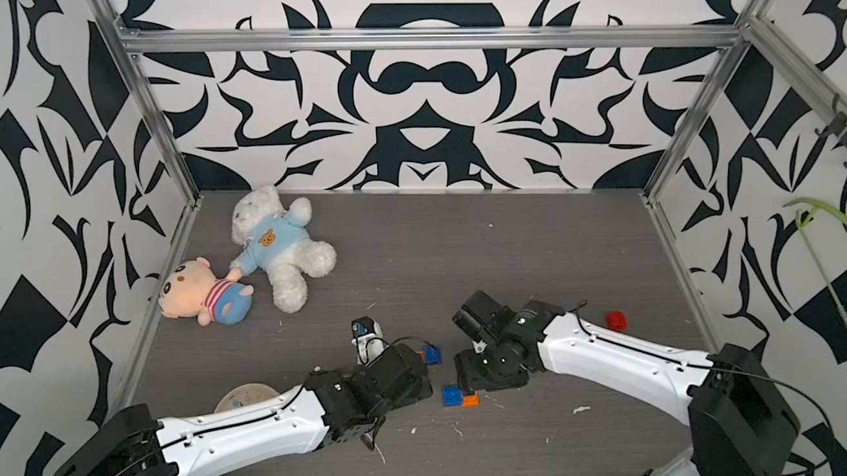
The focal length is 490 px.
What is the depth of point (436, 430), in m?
0.86
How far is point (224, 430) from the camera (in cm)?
47.6
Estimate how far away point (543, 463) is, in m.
0.83
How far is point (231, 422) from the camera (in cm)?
48.6
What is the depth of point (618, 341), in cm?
54.4
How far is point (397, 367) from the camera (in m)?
0.62
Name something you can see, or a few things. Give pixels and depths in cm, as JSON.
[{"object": "pink doll plush toy", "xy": [228, 301], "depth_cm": 93.8}, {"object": "white teddy bear blue shirt", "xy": [286, 253], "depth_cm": 101.6}]
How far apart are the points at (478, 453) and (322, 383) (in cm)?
38.4
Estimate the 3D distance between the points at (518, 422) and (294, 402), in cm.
48.8
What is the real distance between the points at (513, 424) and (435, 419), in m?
0.14
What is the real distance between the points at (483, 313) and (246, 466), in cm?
35.3
